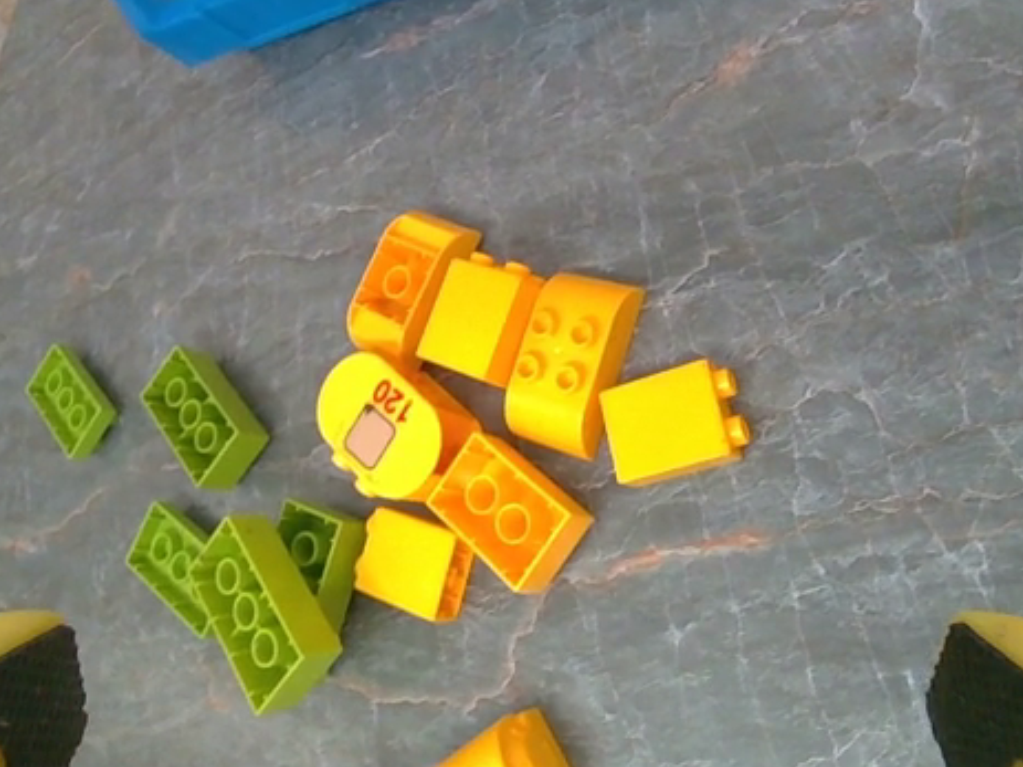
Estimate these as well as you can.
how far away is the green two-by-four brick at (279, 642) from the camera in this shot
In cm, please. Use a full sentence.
From where the picture was taken, the green two-by-four brick at (279, 642) is about 29.7 centimeters away.
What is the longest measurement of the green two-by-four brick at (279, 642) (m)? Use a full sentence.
Measured along its longest side, the green two-by-four brick at (279, 642) is about 0.068 meters.
